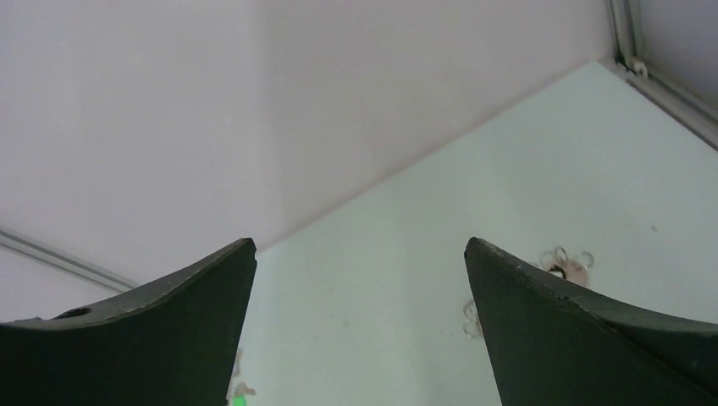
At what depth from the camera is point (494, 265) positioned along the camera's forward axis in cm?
11.9

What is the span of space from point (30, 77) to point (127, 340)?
2.321 feet

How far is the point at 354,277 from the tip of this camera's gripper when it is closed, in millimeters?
515

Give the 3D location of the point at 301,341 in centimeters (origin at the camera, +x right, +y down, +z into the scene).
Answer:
(-10.7, 24.1, 64.0)

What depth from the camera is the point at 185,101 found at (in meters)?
0.603

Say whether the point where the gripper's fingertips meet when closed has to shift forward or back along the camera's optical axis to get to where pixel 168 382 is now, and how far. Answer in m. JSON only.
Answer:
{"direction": "back", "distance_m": 0.067}

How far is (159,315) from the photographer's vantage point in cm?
7.9

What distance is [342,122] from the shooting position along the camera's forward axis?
0.658 metres

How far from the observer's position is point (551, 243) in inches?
18.84

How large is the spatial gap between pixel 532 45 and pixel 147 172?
727 mm

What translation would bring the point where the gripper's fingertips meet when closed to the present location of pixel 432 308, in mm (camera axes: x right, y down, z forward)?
(103, 134, 380)

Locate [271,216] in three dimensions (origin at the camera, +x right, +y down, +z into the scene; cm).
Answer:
(-20.0, 2.6, 80.6)

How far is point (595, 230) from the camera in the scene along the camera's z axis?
45.5cm

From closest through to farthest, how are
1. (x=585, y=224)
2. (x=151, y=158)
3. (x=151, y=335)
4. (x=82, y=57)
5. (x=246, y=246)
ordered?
(x=151, y=335), (x=246, y=246), (x=585, y=224), (x=82, y=57), (x=151, y=158)

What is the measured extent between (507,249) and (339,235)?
1.116 feet

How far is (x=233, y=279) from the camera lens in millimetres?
122

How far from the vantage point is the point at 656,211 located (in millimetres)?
426

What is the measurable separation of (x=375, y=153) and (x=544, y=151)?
0.299 meters

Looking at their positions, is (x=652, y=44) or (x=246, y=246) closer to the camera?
(x=246, y=246)

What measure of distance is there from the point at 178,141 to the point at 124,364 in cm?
67.0

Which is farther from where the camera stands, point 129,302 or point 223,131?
point 223,131

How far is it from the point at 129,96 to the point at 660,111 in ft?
2.596

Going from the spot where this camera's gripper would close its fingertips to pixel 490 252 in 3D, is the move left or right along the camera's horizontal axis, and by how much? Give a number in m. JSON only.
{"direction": "right", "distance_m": 0.045}

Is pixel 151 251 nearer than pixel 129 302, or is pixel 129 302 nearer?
pixel 129 302

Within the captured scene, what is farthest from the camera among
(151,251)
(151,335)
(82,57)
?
(151,251)

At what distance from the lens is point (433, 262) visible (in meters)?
0.572

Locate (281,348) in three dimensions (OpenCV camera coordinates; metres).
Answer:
(-0.146, 0.260, 0.658)
